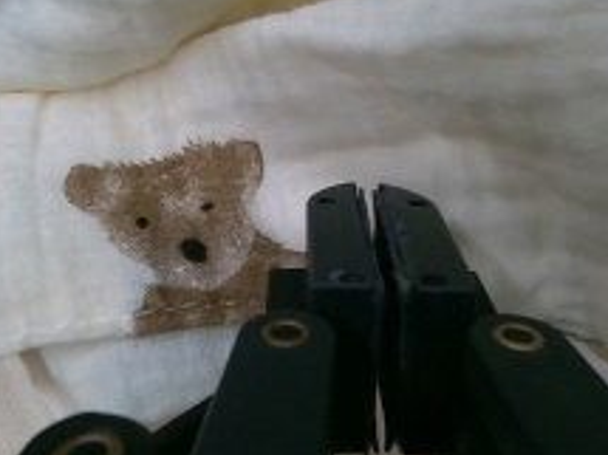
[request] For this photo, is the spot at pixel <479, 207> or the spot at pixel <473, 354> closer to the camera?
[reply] The spot at pixel <473, 354>.
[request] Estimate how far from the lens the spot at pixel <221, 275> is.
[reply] 9.7cm.
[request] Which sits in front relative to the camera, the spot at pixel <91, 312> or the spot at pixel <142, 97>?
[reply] The spot at pixel <91, 312>.
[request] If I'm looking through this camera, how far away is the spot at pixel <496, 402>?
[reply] 6.1cm.
